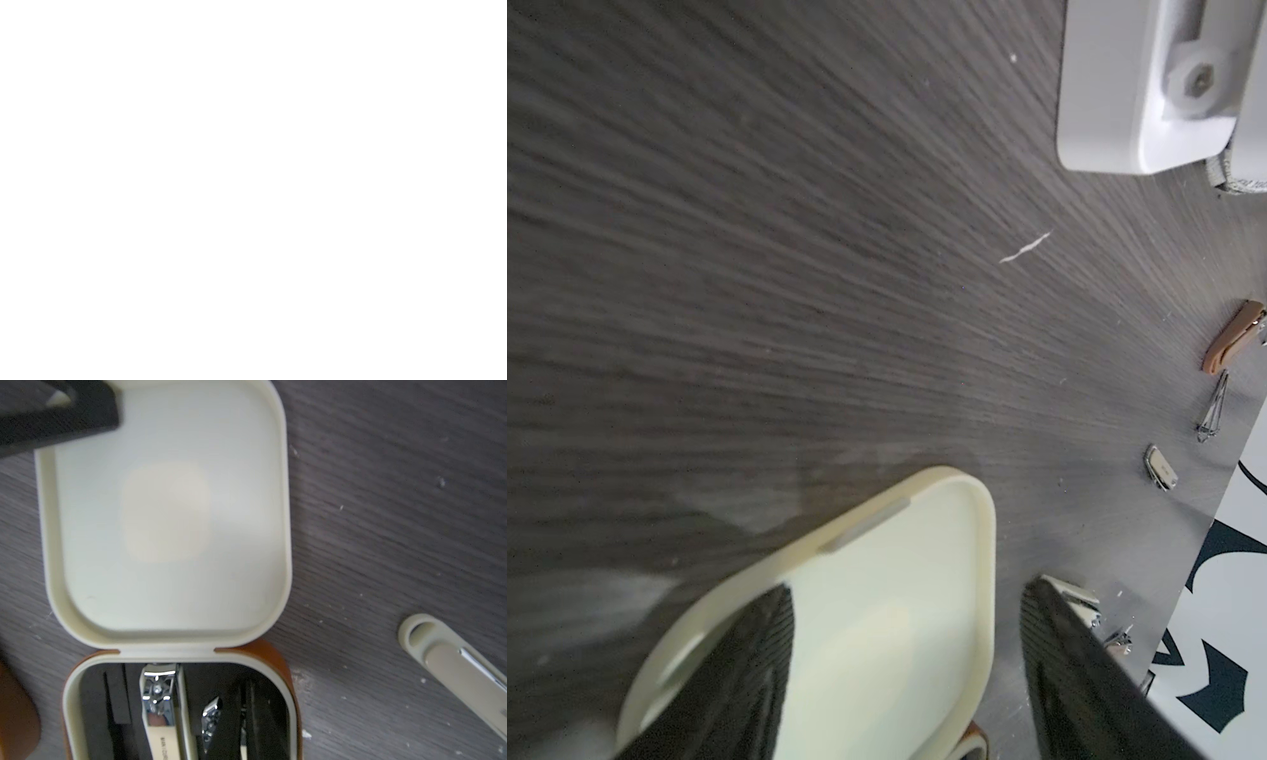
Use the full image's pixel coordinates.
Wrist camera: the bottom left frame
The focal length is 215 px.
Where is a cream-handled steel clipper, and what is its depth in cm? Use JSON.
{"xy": [484, 692], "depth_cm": 8.9}
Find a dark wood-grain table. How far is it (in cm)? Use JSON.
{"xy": [417, 476], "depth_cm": 8.7}
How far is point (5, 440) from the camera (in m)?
0.065
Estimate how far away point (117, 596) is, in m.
0.095
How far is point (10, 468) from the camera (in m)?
0.096
